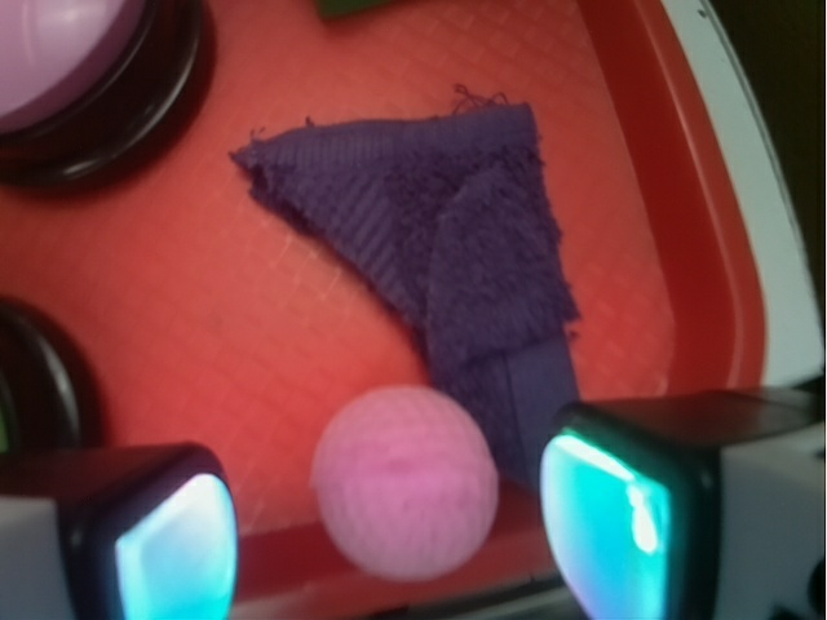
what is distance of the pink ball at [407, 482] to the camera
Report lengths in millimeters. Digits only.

79

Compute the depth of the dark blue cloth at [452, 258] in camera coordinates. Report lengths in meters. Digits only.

0.103

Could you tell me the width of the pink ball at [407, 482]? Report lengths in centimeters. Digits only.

3.7

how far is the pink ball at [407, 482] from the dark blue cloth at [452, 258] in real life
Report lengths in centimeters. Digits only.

5.2

